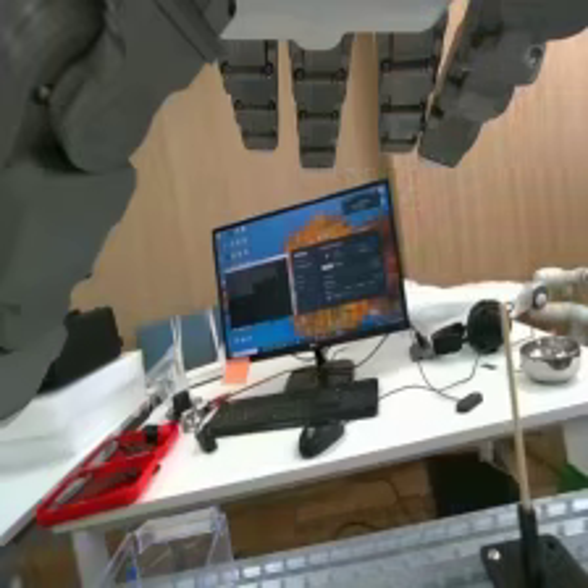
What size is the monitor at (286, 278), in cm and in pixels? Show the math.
Real span ≈ 53.2 cm
Endpoints: (218, 293), (398, 254)
Span in the image = sqrt((398 - 218)^2 + (293 - 254)^2) = 184 px
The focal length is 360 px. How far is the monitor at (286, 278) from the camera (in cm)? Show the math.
Distance from the camera = focal length * real span / span in the image = 360 * 53.2 / 184 = 104.1 cm
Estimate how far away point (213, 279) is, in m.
2.783
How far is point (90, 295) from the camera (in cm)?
285.1
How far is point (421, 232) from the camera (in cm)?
245.6
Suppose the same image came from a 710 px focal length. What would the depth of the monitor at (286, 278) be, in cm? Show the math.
Distance from the camera = focal length * real span / span in the image = 710 * 53.2 / 184 = 205.3 cm
